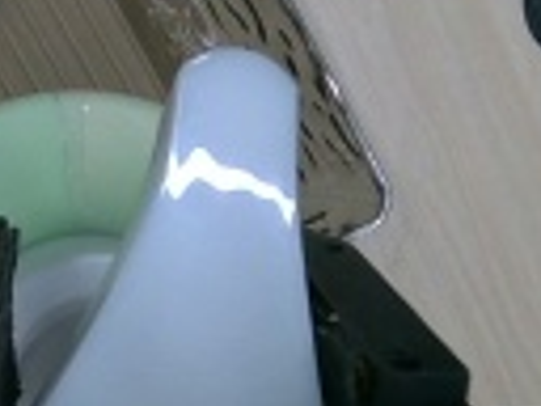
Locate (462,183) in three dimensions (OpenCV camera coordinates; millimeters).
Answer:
(75, -7, 404)

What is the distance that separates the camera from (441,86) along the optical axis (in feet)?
1.305

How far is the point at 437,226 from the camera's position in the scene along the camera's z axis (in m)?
0.401

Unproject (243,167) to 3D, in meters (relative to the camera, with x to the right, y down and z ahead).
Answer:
(-0.003, -0.003, 0.089)

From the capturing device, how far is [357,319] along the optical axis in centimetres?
9.1

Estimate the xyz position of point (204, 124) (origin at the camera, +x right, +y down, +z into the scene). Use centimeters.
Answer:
(-0.7, -0.7, 8.9)

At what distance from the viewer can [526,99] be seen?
41.1cm

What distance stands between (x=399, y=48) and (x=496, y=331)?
0.411 ft

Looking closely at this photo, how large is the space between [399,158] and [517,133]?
2.04 inches

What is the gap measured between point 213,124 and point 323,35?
0.297 metres

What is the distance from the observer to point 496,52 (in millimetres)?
405

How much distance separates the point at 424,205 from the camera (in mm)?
399

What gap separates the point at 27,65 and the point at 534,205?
0.714 ft

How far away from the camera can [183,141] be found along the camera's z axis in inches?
3.48

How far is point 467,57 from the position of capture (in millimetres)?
401

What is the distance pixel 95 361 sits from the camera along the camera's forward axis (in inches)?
3.21
